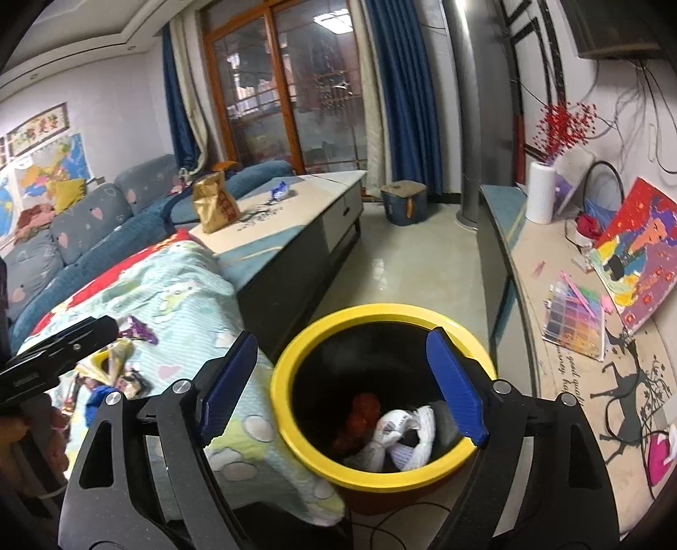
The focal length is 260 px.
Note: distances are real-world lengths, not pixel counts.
**Kindly provide the distance between the spot at <220, 115> and the spot at <262, 136>.**
Around 0.57m.

**What depth would a depth sensor at the camera report for the spot at <400, 95>?**
About 1.48m.

**Looking at this photo, what's the depth of the spot at <262, 136>?**
About 2.43m.

**Which of the spot at <381, 390> or the spot at <436, 96> is the shorter distance from the camera?**
I'd say the spot at <381, 390>.

**What's the distance from my viewpoint to the spot at <201, 87>?**
Somewhere near 2.02m.

**How far does the spot at <254, 119> lie from the point of view of this shot?**
Maybe 2.33m.

**Less than 6m from the camera: is that where the spot at <220, 115> is?**
yes

